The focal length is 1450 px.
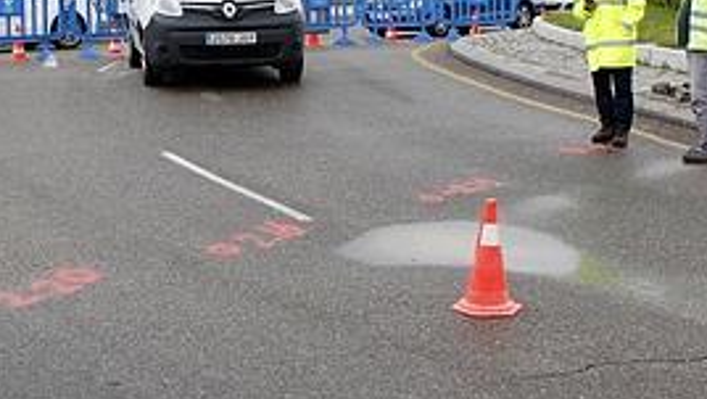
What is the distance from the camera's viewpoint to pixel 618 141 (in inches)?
496

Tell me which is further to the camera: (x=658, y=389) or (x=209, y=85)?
(x=209, y=85)

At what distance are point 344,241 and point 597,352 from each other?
2502mm

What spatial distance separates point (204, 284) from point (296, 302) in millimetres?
640

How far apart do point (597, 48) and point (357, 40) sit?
15.4 meters

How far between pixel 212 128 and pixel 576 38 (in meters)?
8.91

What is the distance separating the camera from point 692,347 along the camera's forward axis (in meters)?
6.82

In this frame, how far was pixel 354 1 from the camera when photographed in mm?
27762

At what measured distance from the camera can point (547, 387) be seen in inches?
245

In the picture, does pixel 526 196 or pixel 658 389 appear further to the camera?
pixel 526 196

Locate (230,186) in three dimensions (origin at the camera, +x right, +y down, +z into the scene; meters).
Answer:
(-0.91, -0.10, 10.71)

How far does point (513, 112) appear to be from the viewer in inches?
591

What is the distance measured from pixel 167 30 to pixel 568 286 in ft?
30.7

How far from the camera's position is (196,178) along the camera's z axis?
11.1 meters

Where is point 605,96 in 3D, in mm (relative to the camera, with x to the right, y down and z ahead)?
(2100, -870, 12513)

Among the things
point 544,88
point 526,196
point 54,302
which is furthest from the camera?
point 544,88

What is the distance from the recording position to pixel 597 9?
1249 centimetres

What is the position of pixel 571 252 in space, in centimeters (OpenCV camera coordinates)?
(126, 31, 873)

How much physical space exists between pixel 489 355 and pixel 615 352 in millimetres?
573

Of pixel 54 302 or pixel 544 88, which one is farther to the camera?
pixel 544 88

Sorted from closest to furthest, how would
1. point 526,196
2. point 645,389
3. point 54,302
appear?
1. point 645,389
2. point 54,302
3. point 526,196

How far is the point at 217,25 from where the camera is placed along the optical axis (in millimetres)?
16364

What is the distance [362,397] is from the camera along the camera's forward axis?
236 inches
